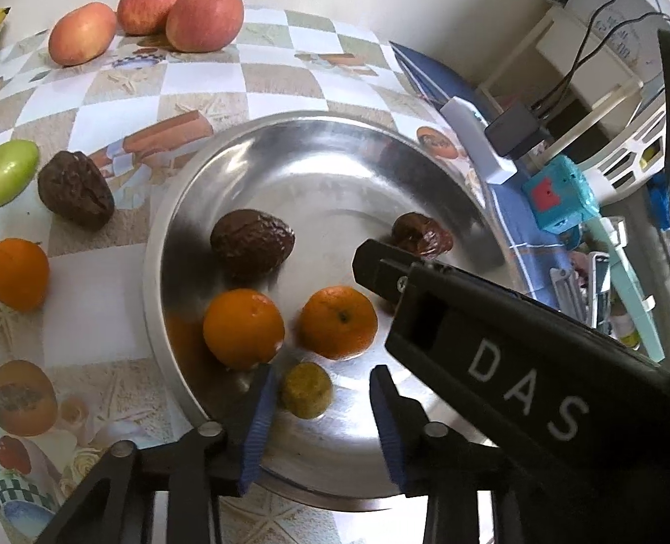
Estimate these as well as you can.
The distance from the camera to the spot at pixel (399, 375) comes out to 169mm.
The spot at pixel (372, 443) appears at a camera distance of 145mm.
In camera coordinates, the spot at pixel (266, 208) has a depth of 173mm.
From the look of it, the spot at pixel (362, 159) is 207mm from the camera.
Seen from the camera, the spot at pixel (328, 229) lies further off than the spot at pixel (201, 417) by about 94mm.
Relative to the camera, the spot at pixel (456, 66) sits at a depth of 459mm.
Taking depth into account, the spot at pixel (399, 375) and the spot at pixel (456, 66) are 583mm apart.
